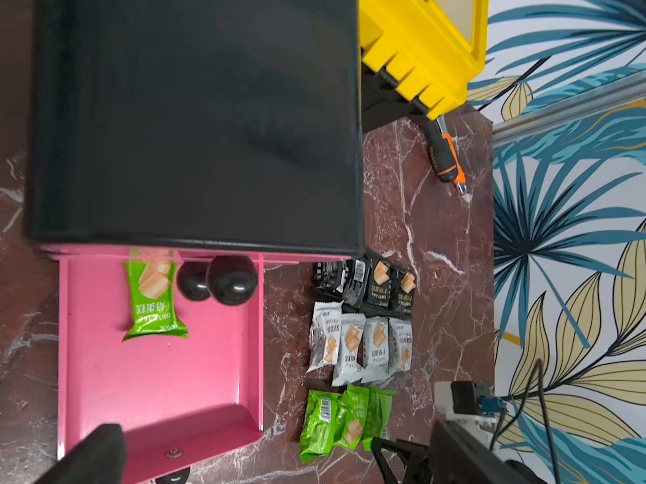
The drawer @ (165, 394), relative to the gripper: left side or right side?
Left.
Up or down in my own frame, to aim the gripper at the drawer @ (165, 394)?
Down.
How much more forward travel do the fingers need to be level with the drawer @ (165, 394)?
Approximately 0.156 m.
